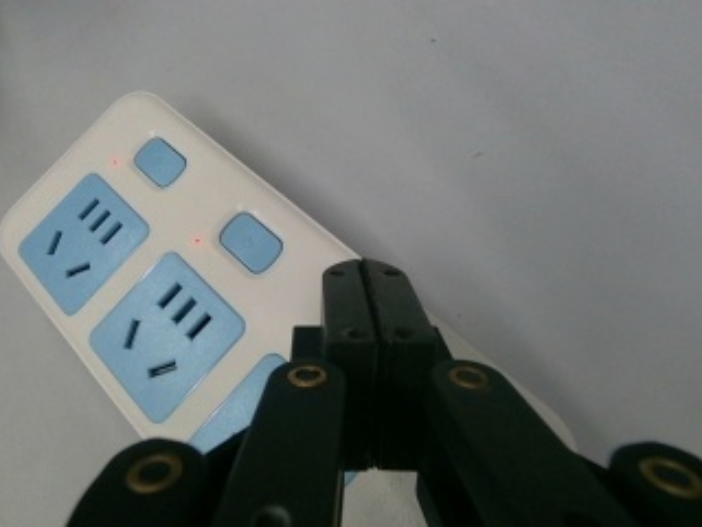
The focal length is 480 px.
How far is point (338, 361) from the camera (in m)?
0.075
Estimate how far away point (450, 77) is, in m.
0.162
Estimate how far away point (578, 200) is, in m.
0.139
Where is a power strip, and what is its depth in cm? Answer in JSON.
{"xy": [165, 255], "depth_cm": 13.3}
